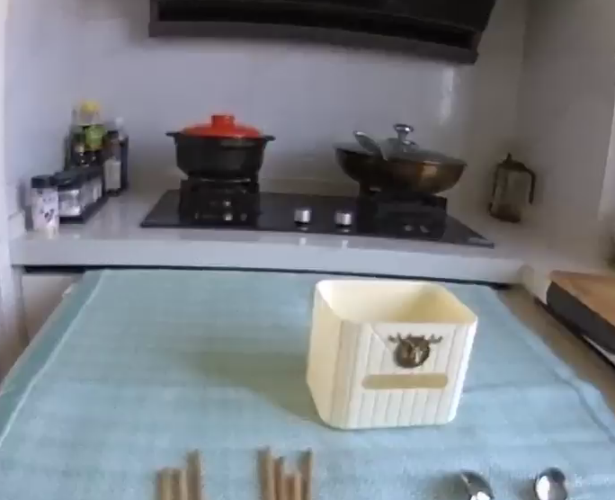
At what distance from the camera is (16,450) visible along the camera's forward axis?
468 millimetres

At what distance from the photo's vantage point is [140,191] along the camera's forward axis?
1.459 m

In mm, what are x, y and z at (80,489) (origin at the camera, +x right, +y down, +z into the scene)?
(-203, 207, 430)

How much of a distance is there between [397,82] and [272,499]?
1328mm

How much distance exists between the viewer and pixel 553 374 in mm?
734

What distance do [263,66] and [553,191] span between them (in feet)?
2.763

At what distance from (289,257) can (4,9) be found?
714mm

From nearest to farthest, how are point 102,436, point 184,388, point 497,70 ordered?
point 102,436 → point 184,388 → point 497,70

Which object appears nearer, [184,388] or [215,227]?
[184,388]

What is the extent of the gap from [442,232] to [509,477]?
2.584ft

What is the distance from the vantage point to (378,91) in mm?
1539

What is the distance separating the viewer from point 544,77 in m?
1.415

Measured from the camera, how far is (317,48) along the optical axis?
1491 millimetres

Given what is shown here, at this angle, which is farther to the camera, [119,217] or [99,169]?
[99,169]

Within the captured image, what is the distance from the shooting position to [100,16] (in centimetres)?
138.6

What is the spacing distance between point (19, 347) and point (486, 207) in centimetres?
134.1

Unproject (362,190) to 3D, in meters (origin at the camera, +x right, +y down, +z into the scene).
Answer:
(0.137, -0.151, 1.382)

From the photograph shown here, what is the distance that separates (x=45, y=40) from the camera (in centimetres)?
108.6

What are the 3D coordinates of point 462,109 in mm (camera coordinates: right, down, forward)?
(455, -428, 1571)

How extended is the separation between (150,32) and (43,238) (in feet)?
2.201

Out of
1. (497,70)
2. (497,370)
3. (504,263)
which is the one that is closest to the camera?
(497,370)

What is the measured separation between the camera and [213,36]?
1.447m

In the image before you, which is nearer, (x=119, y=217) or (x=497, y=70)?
(x=119, y=217)
